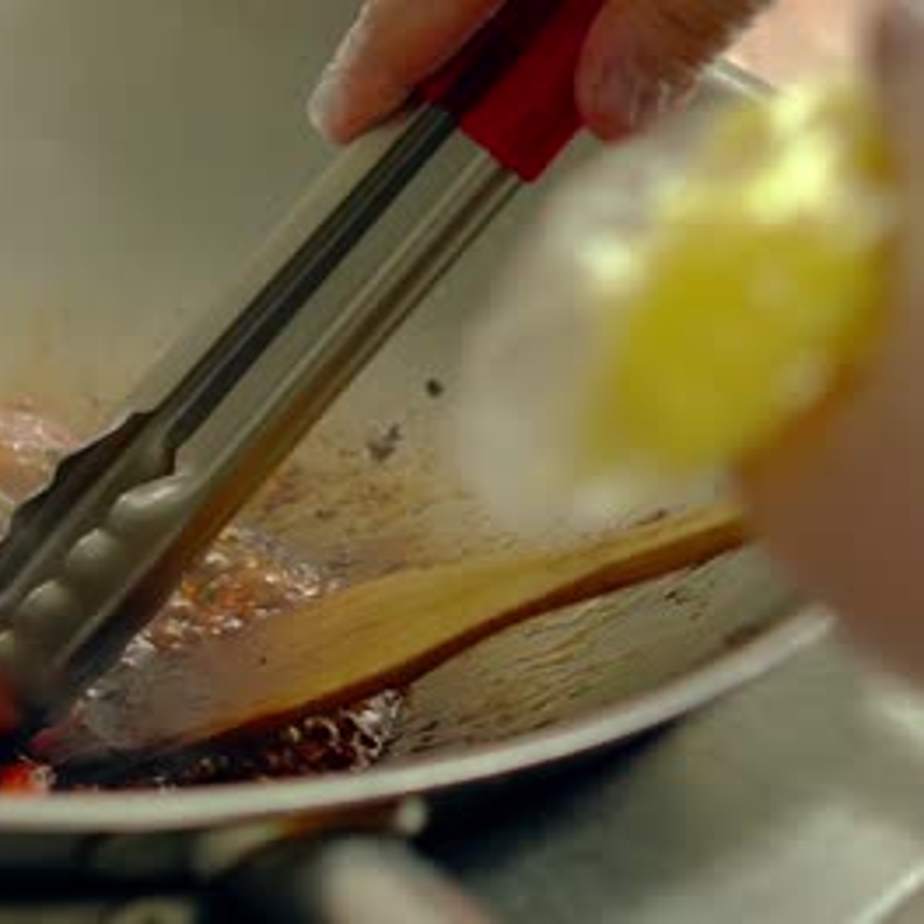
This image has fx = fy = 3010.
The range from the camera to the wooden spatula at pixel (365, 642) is 63.5 centimetres.
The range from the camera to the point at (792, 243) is 40.0 centimetres.
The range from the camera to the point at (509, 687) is 66.4 centimetres.
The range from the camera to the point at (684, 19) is 56.9 centimetres.
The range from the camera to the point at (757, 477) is 41.4 centimetres.
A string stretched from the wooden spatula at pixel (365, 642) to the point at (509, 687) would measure 4.6 centimetres.
